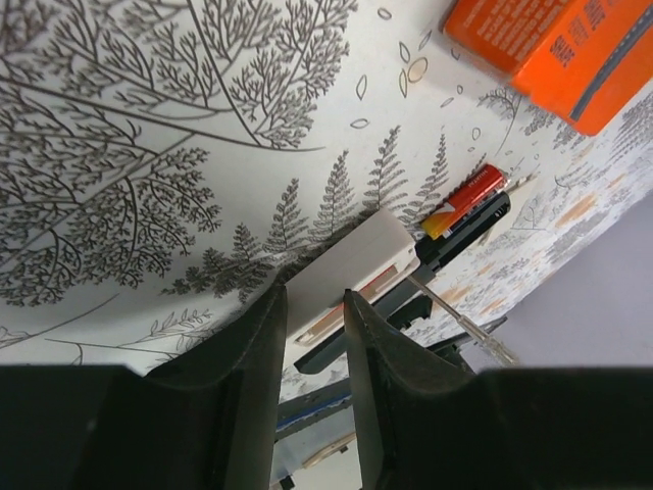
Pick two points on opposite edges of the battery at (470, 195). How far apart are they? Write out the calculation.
Physical size ≈ 4.3 cm
Edges: (427, 234), (499, 170)
Size in the image = √((499 - 427)² + (234 - 170)²) = 96 px
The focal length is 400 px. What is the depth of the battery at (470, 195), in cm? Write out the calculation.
Depth = focal length × physical size / size in the image = 400 × 4.3 / 96 = 17.9 cm
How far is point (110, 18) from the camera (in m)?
0.063
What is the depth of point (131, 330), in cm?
12.9
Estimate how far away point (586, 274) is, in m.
0.730
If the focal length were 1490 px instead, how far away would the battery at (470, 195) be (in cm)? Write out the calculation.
Depth = focal length × physical size / size in the image = 1490 × 4.3 / 96 = 66.7 cm
